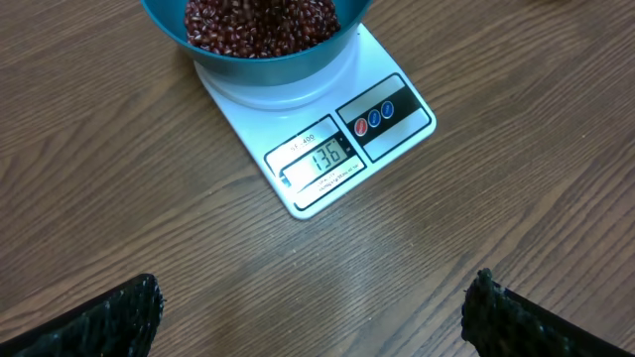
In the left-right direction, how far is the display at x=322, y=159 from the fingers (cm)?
0.4 right
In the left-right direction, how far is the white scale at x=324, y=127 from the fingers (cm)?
0.5 right
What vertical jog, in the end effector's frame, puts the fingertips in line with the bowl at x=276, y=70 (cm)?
4.3 up
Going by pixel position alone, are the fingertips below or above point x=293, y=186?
Below
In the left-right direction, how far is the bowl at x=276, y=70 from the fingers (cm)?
2.8 left
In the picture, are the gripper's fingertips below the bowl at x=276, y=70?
Yes
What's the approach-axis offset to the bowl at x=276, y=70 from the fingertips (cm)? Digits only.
15.2
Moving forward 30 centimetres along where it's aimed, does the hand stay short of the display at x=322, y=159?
No
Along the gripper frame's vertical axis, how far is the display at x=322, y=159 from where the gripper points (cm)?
3.0 down
